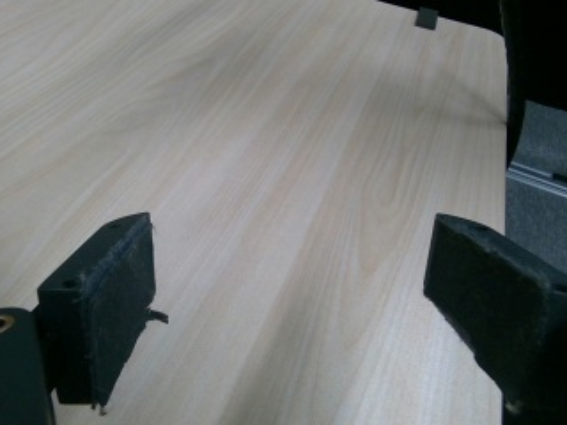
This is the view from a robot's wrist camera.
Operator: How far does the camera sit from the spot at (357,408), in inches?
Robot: About 6.3 in.
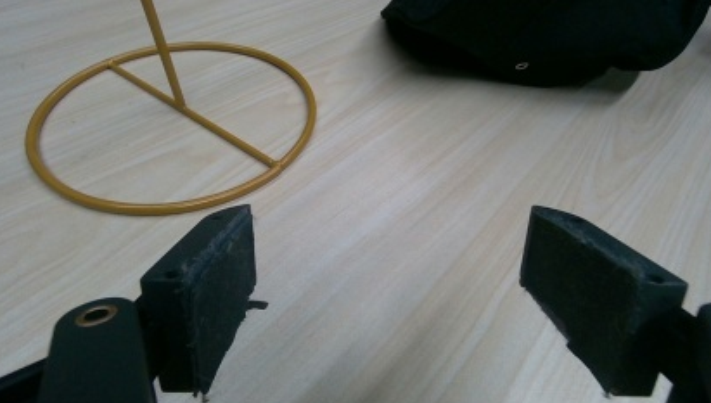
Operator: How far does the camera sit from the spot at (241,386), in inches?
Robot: About 5.3 in.
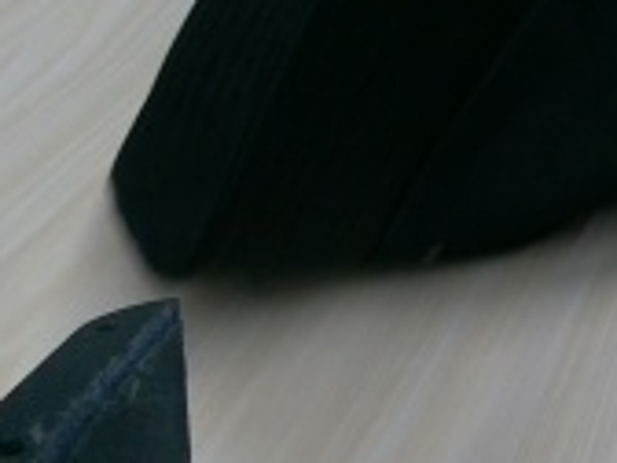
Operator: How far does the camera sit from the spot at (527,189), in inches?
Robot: About 9.2 in.
